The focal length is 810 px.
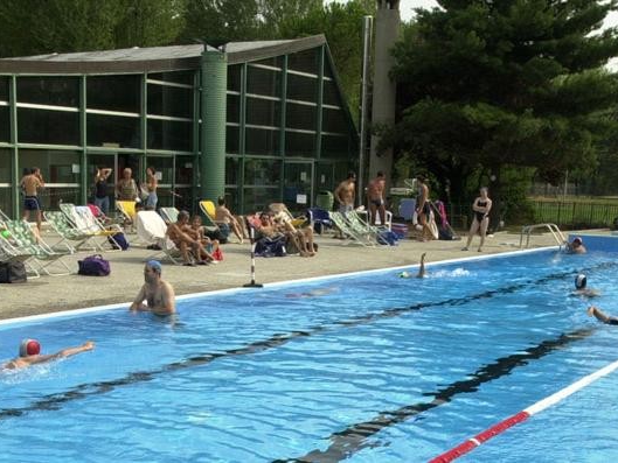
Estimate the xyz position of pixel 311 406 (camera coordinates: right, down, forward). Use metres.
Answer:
(0.02, 1.45, 6.71)

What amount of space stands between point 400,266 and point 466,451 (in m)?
9.46

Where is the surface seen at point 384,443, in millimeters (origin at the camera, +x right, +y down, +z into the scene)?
(551, 1547, 5913)

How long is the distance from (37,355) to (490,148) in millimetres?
18063

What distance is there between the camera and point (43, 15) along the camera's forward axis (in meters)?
44.5

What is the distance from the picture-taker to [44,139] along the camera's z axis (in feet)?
63.3

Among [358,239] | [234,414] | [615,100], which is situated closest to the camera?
[234,414]

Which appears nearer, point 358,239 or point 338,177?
point 358,239

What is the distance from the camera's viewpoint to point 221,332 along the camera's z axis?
922cm

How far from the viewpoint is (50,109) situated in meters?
19.3

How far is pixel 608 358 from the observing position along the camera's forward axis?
342 inches

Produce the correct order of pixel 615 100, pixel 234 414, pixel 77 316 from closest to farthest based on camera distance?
pixel 234 414 < pixel 77 316 < pixel 615 100

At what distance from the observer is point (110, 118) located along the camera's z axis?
67.2ft

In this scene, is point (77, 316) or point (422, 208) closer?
point (77, 316)

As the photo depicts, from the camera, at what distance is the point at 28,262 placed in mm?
12776

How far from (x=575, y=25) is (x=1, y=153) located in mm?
16895

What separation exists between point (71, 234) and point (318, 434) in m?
9.63

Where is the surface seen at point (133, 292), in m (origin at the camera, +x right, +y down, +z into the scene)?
(-2.37, 0.82, 10.83)

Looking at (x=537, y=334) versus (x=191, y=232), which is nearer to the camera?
(x=537, y=334)

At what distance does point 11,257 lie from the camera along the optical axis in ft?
36.9

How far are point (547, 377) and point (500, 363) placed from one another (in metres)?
0.61

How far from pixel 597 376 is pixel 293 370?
2903 mm

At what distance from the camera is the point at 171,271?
13116 millimetres
